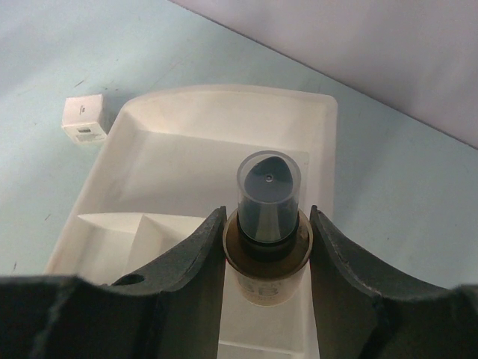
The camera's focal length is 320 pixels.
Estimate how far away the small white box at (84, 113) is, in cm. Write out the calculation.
Actual size ≈ 7.0 cm
Opposite edges: (83, 96), (88, 142)
Size in the image = √((88 − 83)² + (142 − 96)²) = 46 px
Distance = focal length × actual size ÷ size in the image = 320 × 7.0 ÷ 46 = 48.7 cm
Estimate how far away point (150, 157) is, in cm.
26.4
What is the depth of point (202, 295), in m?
0.082
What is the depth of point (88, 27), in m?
0.631
